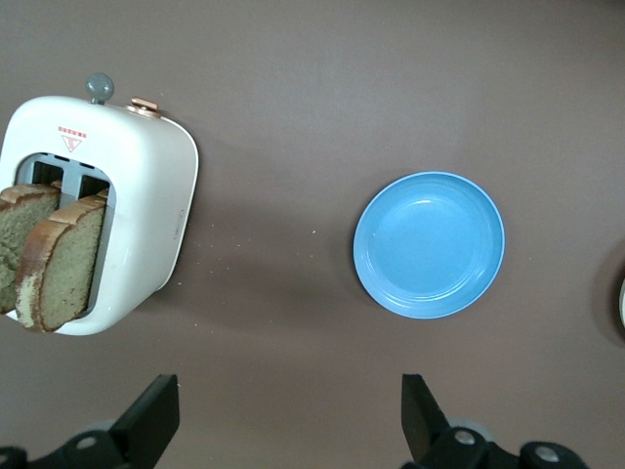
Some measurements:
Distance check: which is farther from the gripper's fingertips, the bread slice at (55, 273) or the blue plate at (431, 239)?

blue plate

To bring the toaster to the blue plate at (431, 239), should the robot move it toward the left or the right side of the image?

right

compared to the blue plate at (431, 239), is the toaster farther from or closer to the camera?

closer

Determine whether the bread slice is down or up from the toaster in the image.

down

